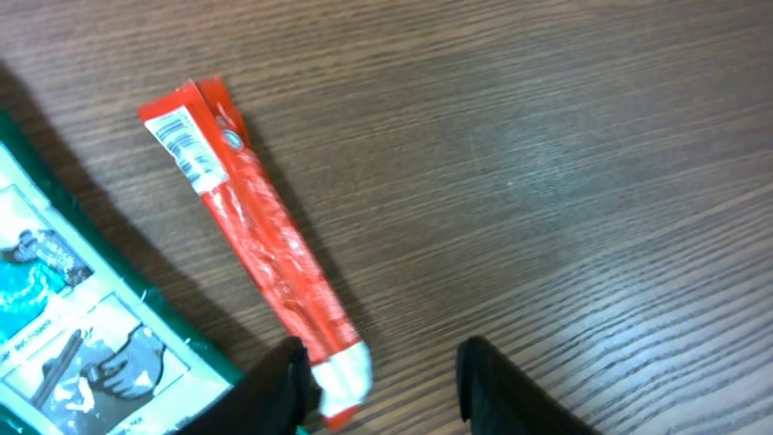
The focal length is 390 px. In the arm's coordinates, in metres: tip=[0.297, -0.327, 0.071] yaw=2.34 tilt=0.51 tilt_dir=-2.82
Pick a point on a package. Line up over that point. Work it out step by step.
Package: pixel (195, 121)
Going straight down, the gripper lands at: (345, 300)
Error right in the picture ≈ -0.058 m
Error up in the picture ≈ 0.070 m
Picture right, in the arm's axes = (cos(yaw), sin(yaw)) = (cos(2.34), sin(2.34)) = (-0.696, 0.718)
Picture up, in the arm's axes = (-sin(yaw), cos(yaw)) = (-0.718, -0.696)
Move = error right × picture right + error up × picture up = -0.058 × (-0.696, 0.718) + 0.070 × (-0.718, -0.696) = (-0.010, -0.090) m
Goal = tip + move = (0.297, -0.327) + (-0.010, -0.090) = (0.287, -0.417) m
Length of the move = √((-0.010)² + (-0.090)²) = 0.091 m
Lined up already (within 0.02 m)? 0.091 ≥ 0.02, so no
